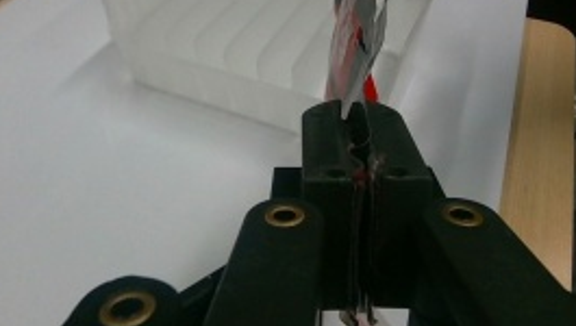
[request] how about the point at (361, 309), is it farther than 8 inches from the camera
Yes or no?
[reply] no
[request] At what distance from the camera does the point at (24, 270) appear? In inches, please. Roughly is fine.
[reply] approx. 12 inches
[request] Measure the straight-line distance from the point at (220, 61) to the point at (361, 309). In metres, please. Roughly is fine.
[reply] approx. 0.26 metres
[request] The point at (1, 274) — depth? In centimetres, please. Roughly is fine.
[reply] approx. 29 centimetres
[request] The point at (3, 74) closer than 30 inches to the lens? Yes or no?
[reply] yes
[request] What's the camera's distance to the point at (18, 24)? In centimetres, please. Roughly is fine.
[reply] approx. 46 centimetres
